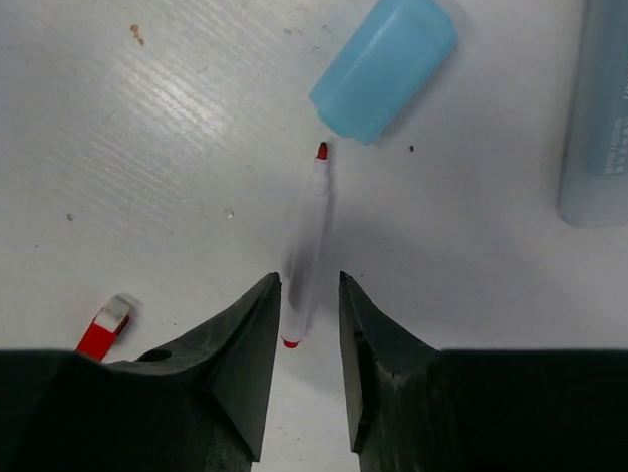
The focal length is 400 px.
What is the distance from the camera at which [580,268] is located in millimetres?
149

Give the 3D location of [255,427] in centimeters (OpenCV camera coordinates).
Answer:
(-1.6, 5.1, 10.4)

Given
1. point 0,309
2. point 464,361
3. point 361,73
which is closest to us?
point 464,361

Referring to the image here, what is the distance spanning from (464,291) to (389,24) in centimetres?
10.4

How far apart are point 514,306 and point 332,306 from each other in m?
0.07

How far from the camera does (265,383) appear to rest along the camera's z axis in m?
0.12

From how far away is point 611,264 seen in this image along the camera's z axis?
5.81 inches

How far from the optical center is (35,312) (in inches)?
7.03

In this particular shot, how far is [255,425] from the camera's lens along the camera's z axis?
104 millimetres

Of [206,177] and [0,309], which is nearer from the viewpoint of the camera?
[206,177]

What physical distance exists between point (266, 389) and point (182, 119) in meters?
0.09

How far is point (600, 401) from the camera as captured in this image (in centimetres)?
3.1

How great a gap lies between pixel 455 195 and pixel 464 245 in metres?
0.02

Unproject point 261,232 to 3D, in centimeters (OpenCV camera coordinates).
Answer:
(-2.0, -0.1, 15.1)

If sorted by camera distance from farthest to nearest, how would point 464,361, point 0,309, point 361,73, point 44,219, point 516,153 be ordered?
point 0,309, point 44,219, point 516,153, point 361,73, point 464,361

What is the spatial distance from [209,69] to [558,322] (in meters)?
0.17

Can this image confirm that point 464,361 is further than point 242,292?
No

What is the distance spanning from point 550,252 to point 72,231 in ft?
0.61

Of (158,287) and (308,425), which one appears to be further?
(308,425)

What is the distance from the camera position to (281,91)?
0.13 m

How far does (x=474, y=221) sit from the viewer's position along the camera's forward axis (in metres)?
0.14

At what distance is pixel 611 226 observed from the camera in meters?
0.13

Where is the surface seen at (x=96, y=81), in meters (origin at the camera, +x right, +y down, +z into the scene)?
(-0.071, -0.050, 0.129)
